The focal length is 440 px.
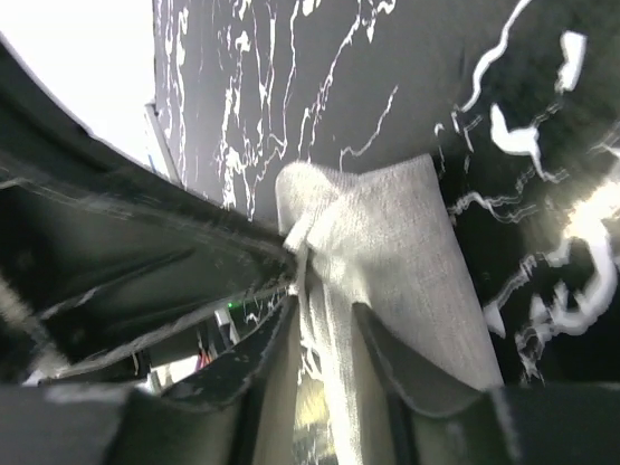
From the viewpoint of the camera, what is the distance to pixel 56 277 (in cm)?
13.5

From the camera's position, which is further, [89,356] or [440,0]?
[89,356]

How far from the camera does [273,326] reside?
11.2 centimetres

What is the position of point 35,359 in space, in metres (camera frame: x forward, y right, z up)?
(0.131, -0.082, -0.038)

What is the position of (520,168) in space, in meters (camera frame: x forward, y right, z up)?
(0.106, 0.052, 0.016)

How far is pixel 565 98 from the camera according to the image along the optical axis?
93 mm

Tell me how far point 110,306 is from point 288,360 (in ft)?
0.21

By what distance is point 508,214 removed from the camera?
11.1cm

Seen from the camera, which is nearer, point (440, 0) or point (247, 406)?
point (247, 406)

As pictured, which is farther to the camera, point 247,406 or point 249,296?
point 249,296

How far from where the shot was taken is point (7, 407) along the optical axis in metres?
0.03

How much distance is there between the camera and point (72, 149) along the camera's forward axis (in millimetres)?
134

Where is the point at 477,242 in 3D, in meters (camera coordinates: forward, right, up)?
(0.122, 0.047, -0.003)

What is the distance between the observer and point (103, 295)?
140 mm

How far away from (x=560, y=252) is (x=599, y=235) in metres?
0.01

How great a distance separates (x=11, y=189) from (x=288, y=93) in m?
0.13

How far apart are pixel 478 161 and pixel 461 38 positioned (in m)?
0.03

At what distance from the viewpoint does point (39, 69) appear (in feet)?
1.69

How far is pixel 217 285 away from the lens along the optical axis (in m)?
0.15

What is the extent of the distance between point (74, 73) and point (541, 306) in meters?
0.58

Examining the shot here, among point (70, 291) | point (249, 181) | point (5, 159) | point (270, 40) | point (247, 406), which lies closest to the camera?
point (247, 406)

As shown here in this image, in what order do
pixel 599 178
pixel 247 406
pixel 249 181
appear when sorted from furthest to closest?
1. pixel 249 181
2. pixel 599 178
3. pixel 247 406

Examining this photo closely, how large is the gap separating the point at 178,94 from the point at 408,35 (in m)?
0.32
